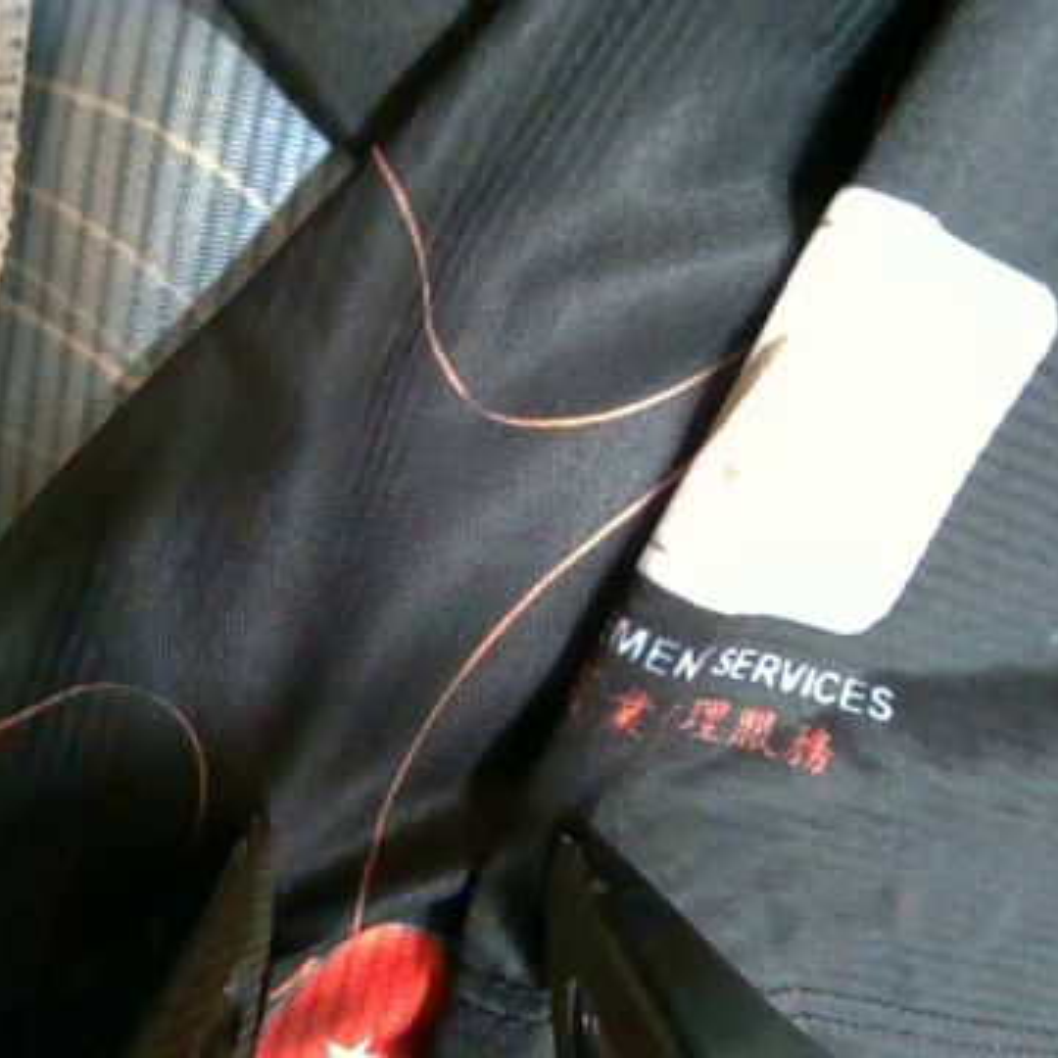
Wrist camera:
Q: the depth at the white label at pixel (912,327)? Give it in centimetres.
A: Roughly 9.3 centimetres.
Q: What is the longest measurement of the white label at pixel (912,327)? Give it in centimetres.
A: Best guess, 4.1 centimetres.
